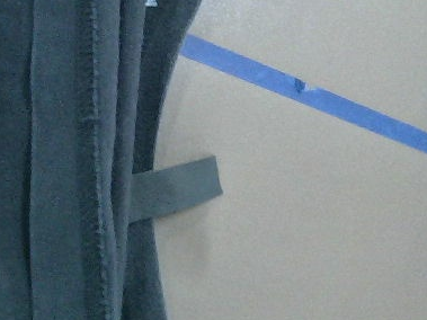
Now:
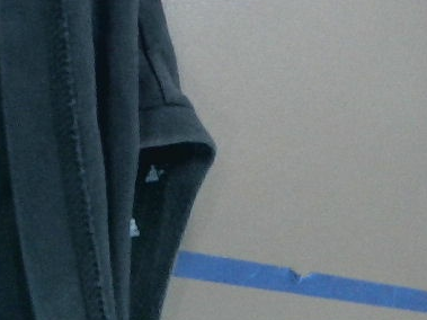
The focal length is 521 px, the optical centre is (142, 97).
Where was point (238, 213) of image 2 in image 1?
[250, 18]
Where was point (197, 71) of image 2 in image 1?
out of view
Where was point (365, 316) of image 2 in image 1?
[369, 141]
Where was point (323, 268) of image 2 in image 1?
[329, 87]
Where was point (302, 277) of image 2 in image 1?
[308, 89]
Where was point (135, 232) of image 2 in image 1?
[153, 3]
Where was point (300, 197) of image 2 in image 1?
[310, 18]
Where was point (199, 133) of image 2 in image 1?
out of view
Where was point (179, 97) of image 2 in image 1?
out of view
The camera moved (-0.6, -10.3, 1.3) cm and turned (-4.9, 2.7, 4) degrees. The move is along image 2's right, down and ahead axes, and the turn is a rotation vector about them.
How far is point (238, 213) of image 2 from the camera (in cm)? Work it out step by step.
Same point in image 1: (250, 18)
Lens distortion: small
Without the rotation = (250, 18) rotated by (4.9, -2.7, -4) degrees = (219, -34)
Parallax in y = -34 - 213 = -247 px
Pixels from centre = -34 - 97 = -131 px
Depth = (focal length * move down - pixels from centre * move ahead) / parallax = (521 * (-10.3) - (-131) * 1.3) / (-247) = (-5366.3 - (-170.3)) / (-247) = -5196 / (-247) = 21.0 cm
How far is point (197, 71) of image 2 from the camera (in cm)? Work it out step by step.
Same point in image 1: out of view, so can't triangulate
Depth by eye ≈ 20.9 cm
